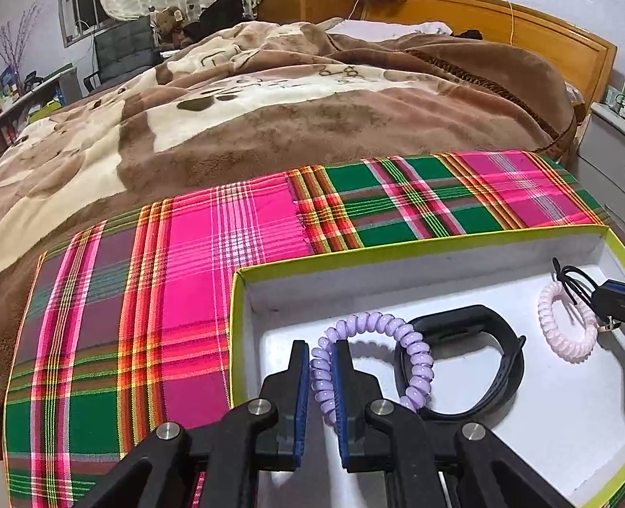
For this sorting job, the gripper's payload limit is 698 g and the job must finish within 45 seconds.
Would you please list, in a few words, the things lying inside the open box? Purple coiled ring, black band, pink coiled ring, black cord
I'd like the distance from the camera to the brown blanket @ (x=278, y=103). 493 mm, roughly.
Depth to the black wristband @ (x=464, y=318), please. It's about 123 mm away.
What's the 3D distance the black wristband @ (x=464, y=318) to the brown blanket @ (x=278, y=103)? It comes to 498 mm.
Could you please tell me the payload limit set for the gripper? The gripper's payload limit is 698 g.
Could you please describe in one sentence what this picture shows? A black gripper reaches over a shallow open box holding coiled rings and a black band, set on a colourful cloth in front of a bed.
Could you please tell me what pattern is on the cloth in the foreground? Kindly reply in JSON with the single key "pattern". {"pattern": "plaid"}
